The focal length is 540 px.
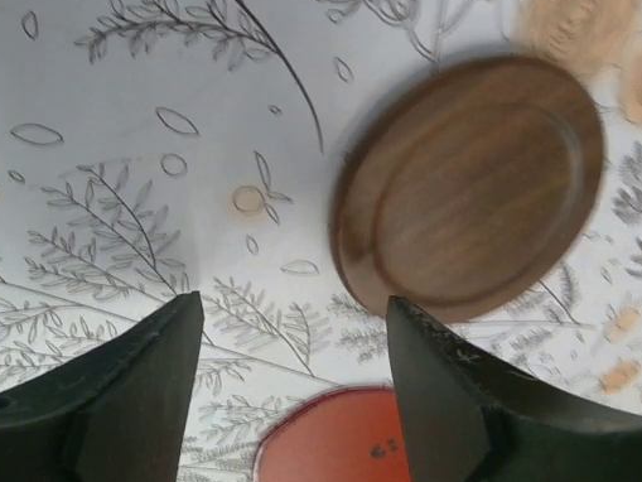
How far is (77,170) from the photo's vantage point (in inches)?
5.07

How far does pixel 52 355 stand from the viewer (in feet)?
0.505

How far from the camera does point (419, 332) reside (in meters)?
0.112

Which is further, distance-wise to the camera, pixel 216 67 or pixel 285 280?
pixel 285 280

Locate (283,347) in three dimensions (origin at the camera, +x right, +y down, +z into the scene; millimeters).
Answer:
(-13, 35, 179)

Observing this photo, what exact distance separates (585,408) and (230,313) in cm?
11.0

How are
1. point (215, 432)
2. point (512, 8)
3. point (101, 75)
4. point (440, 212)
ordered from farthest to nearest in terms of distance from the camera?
point (215, 432), point (440, 212), point (512, 8), point (101, 75)

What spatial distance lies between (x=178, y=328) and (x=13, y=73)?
66mm

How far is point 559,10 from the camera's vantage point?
14.5cm

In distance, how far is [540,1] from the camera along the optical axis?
142 millimetres

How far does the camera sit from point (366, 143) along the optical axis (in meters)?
0.144

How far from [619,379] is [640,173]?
0.370ft

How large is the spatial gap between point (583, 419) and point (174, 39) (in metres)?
0.107

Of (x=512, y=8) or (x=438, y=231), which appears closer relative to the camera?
(x=512, y=8)

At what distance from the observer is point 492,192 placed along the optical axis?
165 mm

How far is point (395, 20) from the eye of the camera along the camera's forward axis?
0.133 meters

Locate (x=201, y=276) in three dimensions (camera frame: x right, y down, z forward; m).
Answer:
(-0.035, 0.010, 0.155)

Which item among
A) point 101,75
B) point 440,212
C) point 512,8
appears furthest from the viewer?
point 440,212

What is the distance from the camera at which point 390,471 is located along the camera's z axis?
0.233 metres

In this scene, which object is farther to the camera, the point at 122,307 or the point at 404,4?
the point at 122,307

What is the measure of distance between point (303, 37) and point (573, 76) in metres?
0.078

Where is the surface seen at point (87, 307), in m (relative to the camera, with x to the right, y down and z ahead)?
(-0.066, 0.019, 0.149)

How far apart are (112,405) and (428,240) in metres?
0.112
